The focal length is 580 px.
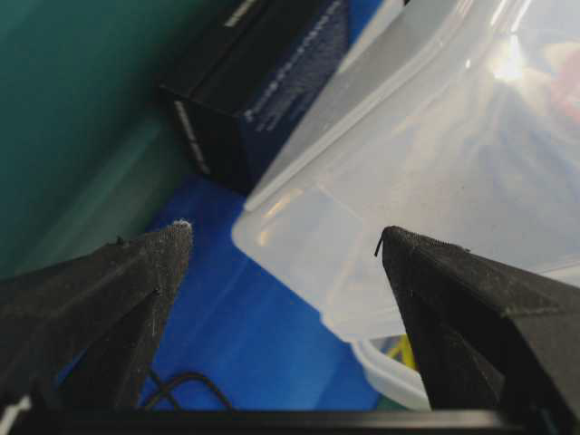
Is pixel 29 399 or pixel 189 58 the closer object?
pixel 29 399

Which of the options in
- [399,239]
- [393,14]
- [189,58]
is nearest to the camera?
[399,239]

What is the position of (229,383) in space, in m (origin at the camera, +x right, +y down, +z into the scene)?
(-0.029, 0.099, 0.335)

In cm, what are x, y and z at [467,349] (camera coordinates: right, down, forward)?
(4.2, 3.1, 13.0)

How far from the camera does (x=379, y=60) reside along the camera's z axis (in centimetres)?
42.0

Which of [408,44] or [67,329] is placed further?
[408,44]

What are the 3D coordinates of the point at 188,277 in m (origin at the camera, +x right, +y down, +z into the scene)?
(-0.058, 0.041, 0.372)

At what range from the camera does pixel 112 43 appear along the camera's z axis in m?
0.29

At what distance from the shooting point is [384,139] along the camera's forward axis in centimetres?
39.3

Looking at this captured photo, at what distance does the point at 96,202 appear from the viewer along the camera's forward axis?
1.130 feet

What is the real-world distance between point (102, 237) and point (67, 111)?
9.7cm

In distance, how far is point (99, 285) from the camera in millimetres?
107

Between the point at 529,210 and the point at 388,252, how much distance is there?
0.771 feet

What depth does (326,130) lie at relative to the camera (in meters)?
0.39

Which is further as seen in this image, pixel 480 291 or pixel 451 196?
pixel 451 196

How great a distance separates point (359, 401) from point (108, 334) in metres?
0.22

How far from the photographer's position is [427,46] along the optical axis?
1.344 feet

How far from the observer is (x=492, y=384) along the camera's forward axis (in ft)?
0.40

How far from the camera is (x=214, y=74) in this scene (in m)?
0.33

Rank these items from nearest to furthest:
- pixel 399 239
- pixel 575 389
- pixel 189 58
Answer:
pixel 575 389 < pixel 399 239 < pixel 189 58

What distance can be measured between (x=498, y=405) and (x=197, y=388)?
26.2 cm

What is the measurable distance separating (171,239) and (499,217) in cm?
26.6

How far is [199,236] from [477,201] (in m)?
0.18
